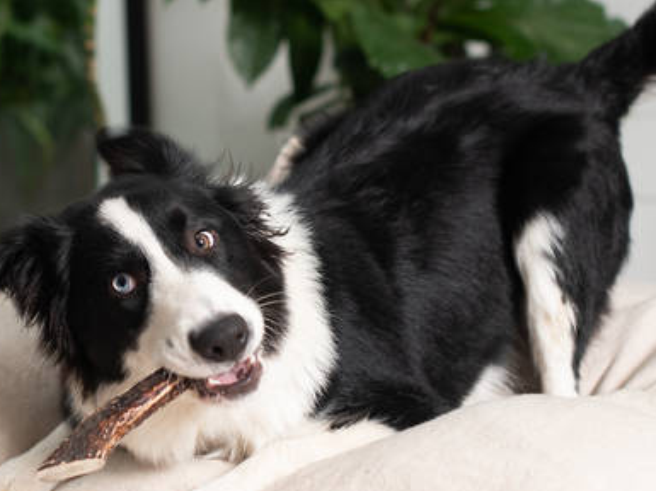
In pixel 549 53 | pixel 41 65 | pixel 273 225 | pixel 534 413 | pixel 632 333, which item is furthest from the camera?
pixel 41 65

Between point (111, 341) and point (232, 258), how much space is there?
0.17 metres

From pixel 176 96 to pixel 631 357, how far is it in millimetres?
2193

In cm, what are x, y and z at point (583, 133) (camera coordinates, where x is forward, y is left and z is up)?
(213, -35, 15)

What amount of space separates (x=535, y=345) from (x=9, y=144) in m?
2.19

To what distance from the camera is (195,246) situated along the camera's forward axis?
5.55 feet

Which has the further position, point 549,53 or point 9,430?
point 549,53

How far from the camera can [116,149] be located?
75.9 inches

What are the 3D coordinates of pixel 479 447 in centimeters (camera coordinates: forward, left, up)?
(152, -15, -20)

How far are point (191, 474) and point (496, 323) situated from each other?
56 centimetres

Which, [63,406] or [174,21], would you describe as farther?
[174,21]

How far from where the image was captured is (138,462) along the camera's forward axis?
5.79ft

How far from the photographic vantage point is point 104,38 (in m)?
4.08

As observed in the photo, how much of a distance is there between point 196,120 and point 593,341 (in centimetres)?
210

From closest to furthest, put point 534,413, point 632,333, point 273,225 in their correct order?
point 534,413
point 273,225
point 632,333

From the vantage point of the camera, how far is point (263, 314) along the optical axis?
1760mm

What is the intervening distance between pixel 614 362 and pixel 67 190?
7.19 ft

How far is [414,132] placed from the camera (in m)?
2.13

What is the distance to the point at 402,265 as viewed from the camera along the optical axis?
79.2 inches

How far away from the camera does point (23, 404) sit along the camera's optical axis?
193 cm

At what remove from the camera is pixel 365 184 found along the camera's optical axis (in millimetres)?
2063

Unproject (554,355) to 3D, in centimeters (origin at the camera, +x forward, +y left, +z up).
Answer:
(208, -30, -15)
